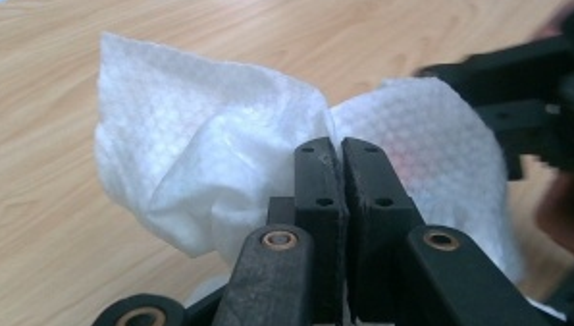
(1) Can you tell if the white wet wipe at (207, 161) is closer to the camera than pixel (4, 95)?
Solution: Yes.
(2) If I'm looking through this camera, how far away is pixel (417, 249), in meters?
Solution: Looks like 0.068 m.
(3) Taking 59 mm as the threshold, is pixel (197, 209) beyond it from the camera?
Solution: Yes.
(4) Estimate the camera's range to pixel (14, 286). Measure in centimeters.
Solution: Pixel (14, 286) sits about 19.1 cm away.
